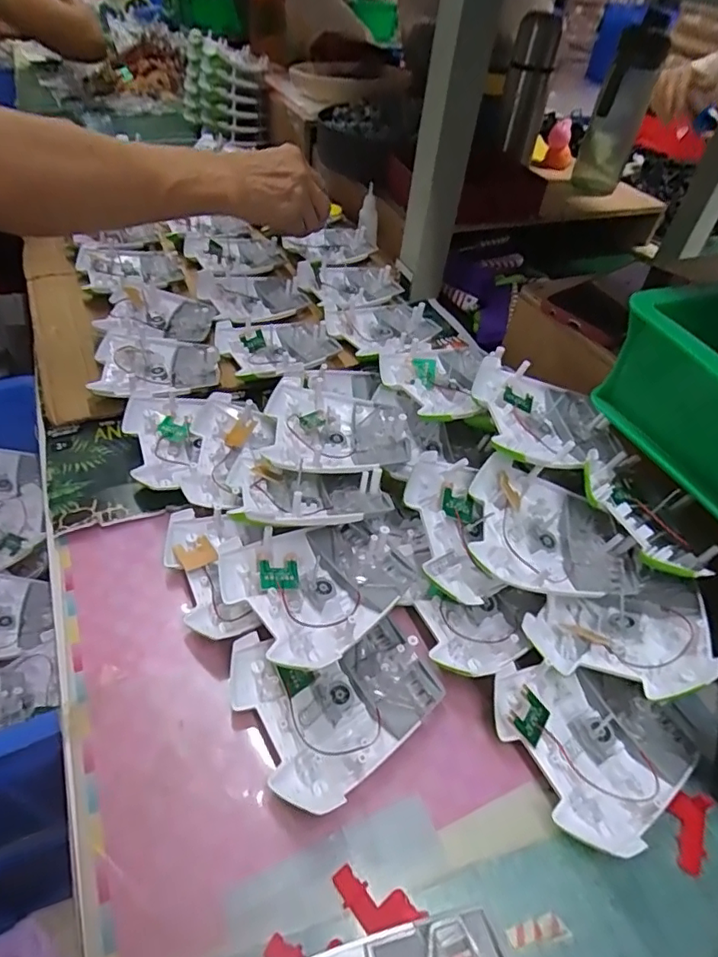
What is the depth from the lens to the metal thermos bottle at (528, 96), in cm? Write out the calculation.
Edges: (547, 11), (514, 159)
Actual span across the view ~ 20.5 cm
Apparent span = sqrt((547 - 514)**2 + (159 - 11)**2) = 152 px
Focal length ~ 550 px
Depth = focal length * actual span / apparent span = 550 * 20.5 / 152 = 74.2 cm
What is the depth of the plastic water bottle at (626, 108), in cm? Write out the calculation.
Edges: (651, 26), (588, 194)
Actual span across the view ~ 24.9 cm
Apparent span = sqrt((651 - 588)**2 + (194 - 26)**2) = 179 px
Depth = focal length * actual span / apparent span = 550 * 24.9 / 179 = 76.5 cm
